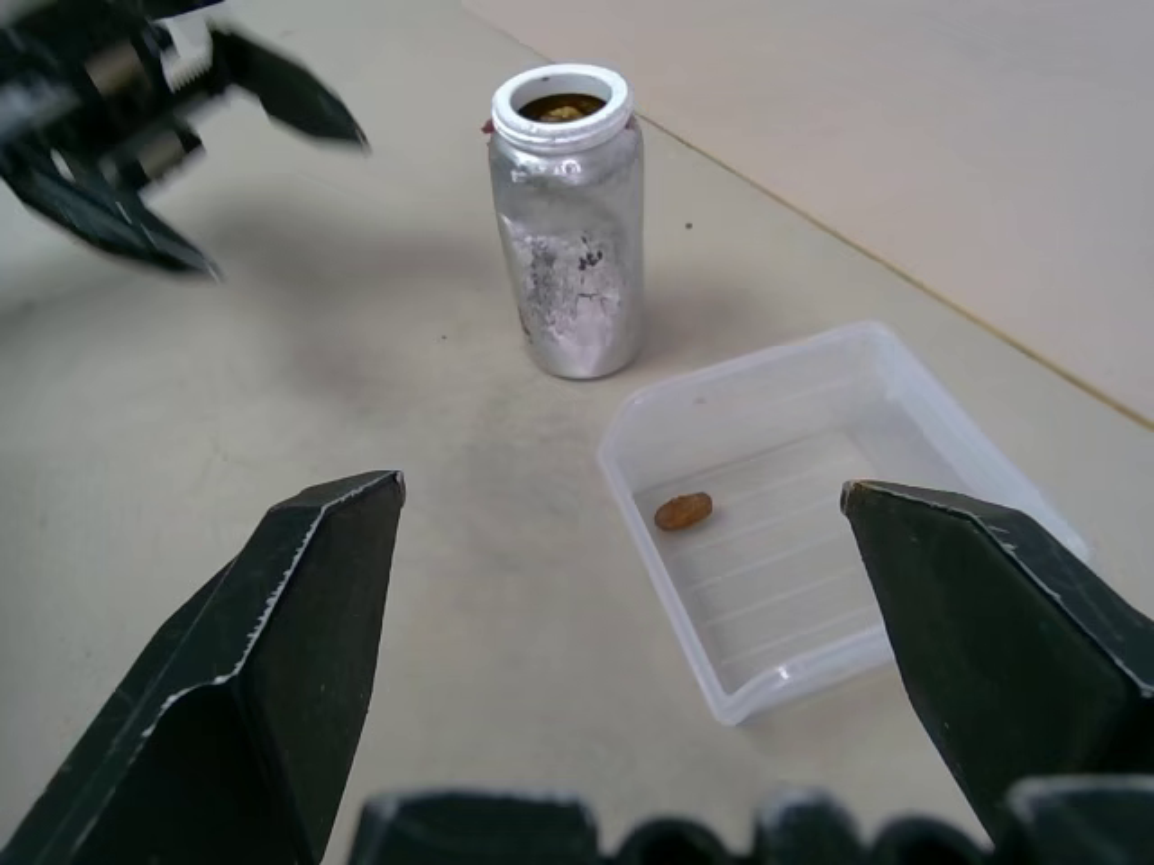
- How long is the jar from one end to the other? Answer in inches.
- 4.4 inches
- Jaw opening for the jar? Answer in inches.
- 1.9 inches
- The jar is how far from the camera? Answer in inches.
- 9.2 inches
